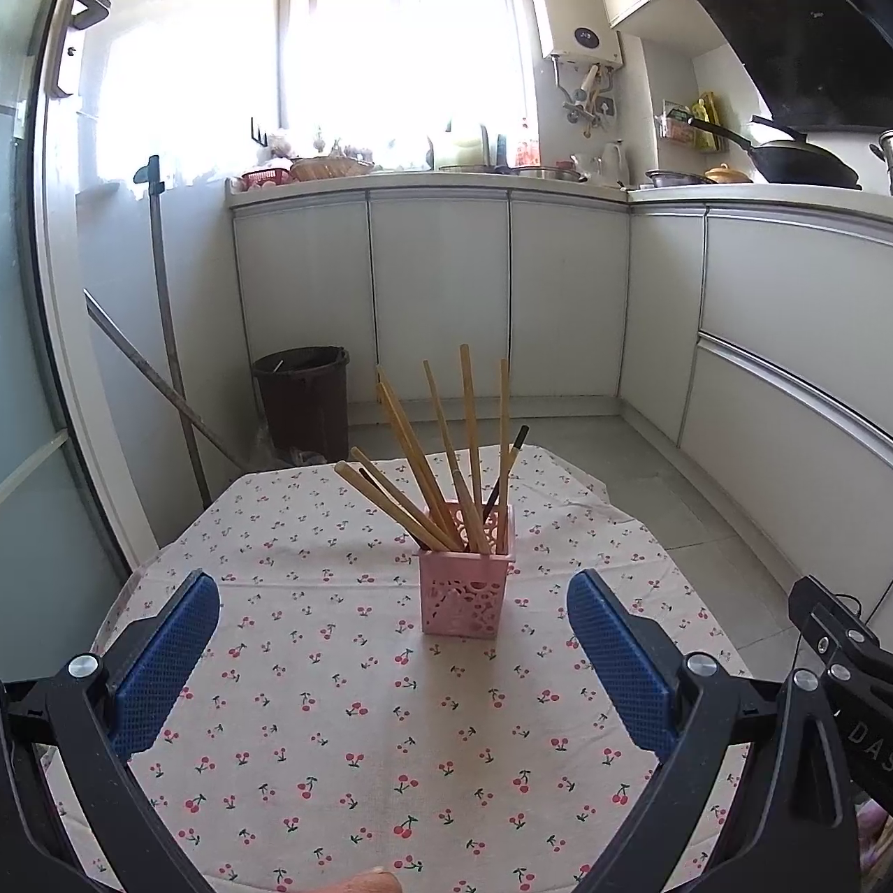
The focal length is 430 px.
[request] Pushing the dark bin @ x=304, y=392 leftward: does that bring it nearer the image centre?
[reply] No.
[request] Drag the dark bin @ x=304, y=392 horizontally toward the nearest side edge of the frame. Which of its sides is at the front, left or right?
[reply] Left.
